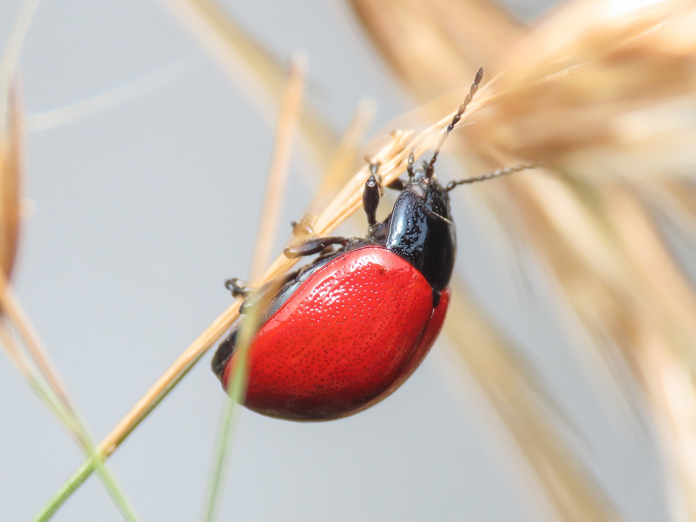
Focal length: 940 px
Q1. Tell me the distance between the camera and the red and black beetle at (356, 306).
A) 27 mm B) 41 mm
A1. A) 27 mm

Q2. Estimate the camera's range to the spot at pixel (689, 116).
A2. 24 mm.

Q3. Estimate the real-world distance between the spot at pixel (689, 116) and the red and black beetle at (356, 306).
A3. 10 mm.

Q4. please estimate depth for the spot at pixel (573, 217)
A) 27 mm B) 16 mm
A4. A) 27 mm

